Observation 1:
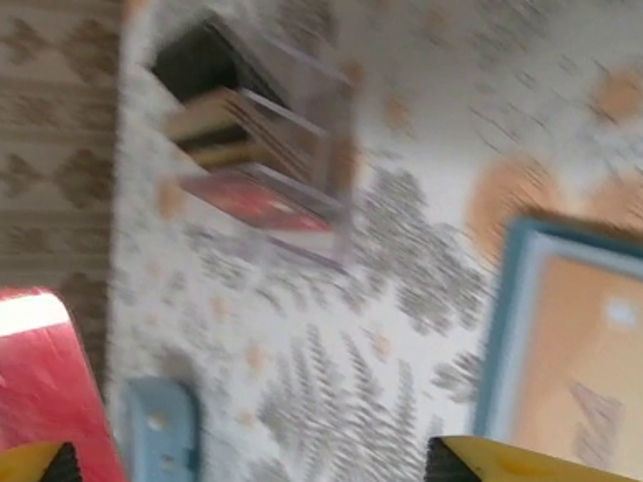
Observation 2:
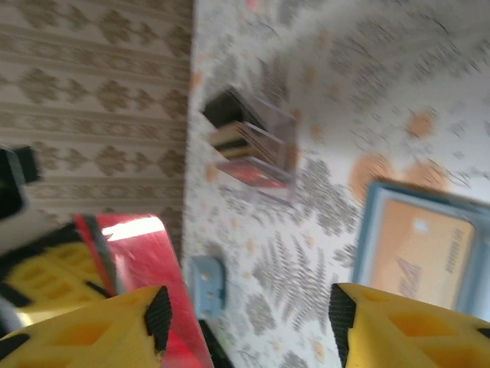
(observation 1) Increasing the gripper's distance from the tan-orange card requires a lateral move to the left.
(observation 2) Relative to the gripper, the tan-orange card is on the right.
